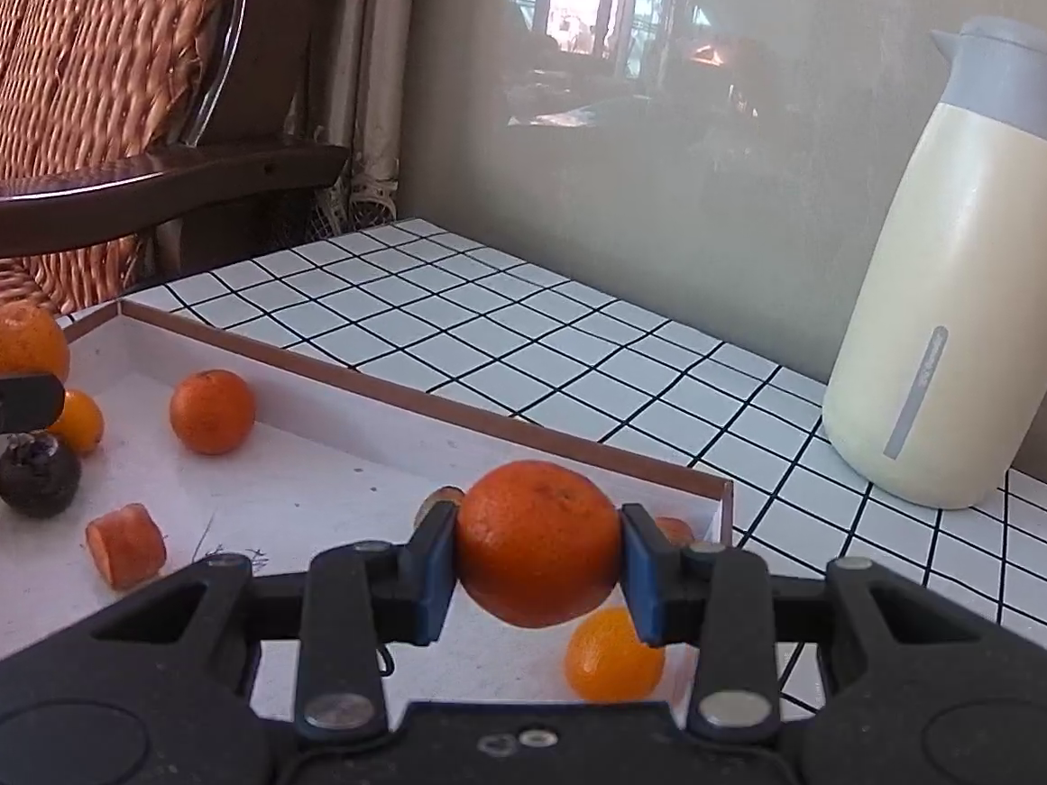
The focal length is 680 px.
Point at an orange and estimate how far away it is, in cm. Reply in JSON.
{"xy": [537, 534], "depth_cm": 12.4}
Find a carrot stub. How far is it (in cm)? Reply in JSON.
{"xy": [127, 543], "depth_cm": 21.4}
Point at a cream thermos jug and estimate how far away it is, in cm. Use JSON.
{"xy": [968, 298], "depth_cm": 29.9}
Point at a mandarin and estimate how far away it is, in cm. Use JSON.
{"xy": [16, 339], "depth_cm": 17.6}
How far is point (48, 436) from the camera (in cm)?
24.7
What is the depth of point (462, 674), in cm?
22.1
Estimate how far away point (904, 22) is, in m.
0.385
